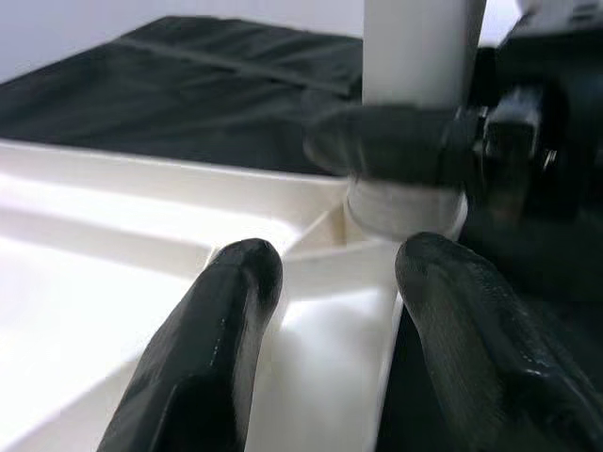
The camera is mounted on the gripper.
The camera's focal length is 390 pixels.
Prompt: Is point (x=460, y=132) at a shallower depth than point (x=27, y=183)? True or false?
Response: True

Prompt: What distance separates point (x=448, y=392) from the camera? Answer in cm. Number only.
Response: 6.9

Prompt: What's the length of the vector from point (x=460, y=132) to point (x=27, y=183)? Answer in cm. Number only.
Response: 29.6

